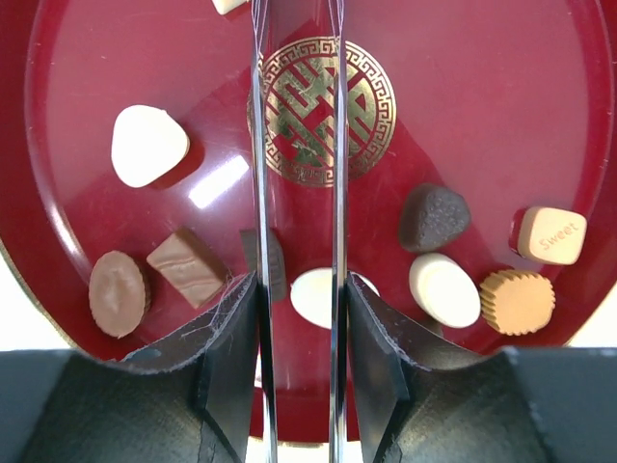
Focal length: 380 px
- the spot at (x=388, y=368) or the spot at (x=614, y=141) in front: spot at (x=388, y=368)
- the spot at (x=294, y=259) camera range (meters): 0.182
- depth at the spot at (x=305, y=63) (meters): 0.176
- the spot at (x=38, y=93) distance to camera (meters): 0.177
